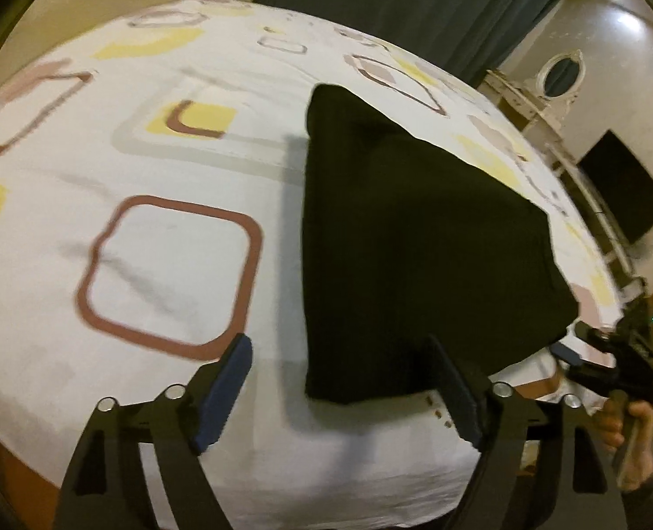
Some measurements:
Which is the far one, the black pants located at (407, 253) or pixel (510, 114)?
Pixel (510, 114)
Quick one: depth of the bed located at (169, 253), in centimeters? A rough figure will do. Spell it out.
Fourteen centimetres
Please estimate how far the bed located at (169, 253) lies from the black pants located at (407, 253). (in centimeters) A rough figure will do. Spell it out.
Fourteen centimetres
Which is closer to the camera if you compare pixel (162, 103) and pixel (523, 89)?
Pixel (162, 103)
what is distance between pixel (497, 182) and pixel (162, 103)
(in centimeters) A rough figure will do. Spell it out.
Thirty-seven centimetres
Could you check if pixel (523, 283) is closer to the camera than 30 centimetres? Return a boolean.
True
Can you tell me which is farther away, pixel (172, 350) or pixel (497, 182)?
Pixel (497, 182)
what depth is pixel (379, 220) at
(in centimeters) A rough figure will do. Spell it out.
Fifteen centimetres
